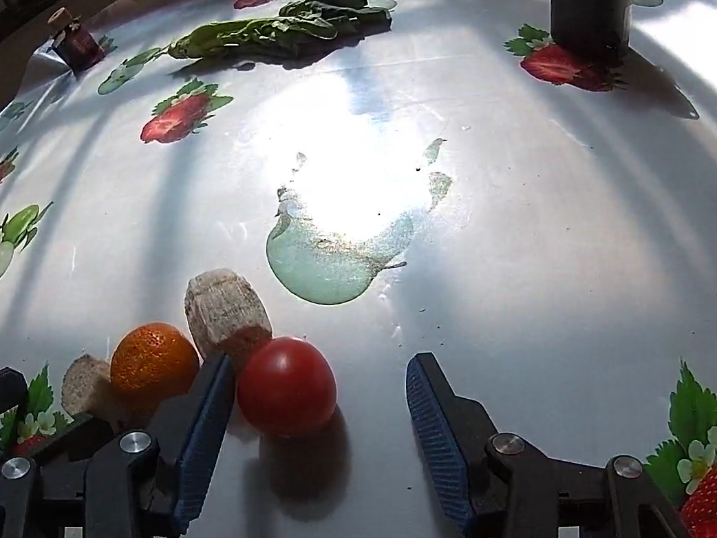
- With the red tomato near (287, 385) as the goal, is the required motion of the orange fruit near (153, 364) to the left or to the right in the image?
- right
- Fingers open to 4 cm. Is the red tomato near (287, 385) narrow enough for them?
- yep
